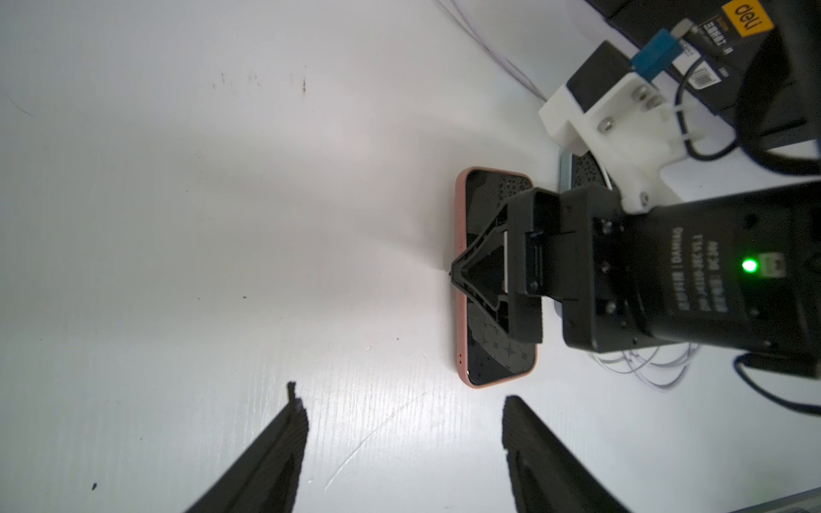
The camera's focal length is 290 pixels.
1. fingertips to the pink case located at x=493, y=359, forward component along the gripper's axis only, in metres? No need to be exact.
Around 0.09 m forward.
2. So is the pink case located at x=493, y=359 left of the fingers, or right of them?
Right, no doubt.
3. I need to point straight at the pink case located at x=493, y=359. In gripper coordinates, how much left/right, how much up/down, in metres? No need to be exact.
Move 0.06 m right and 0.08 m down.
